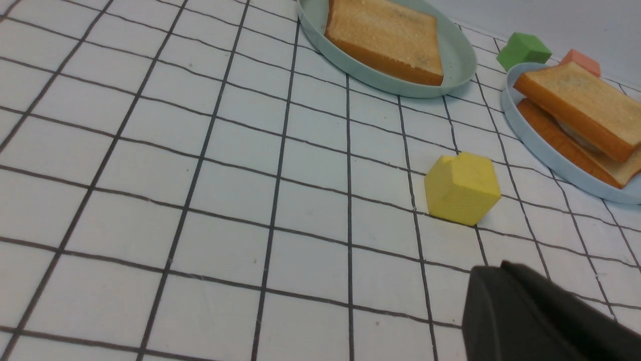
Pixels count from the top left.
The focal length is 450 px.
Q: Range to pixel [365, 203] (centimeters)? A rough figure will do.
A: about 29 centimeters
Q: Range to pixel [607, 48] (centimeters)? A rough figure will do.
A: about 58 centimeters
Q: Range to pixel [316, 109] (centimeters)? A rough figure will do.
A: about 34 centimeters
